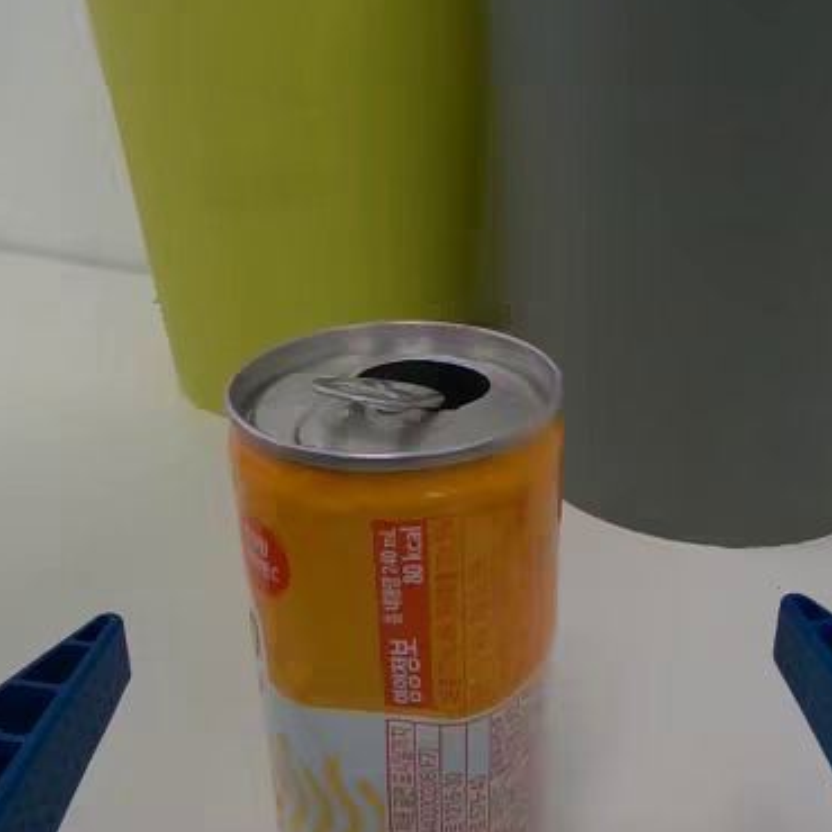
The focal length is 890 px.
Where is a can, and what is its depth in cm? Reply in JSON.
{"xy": [403, 686], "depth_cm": 12.8}
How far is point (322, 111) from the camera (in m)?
0.36
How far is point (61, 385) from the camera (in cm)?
47.2
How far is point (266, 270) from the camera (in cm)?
39.4
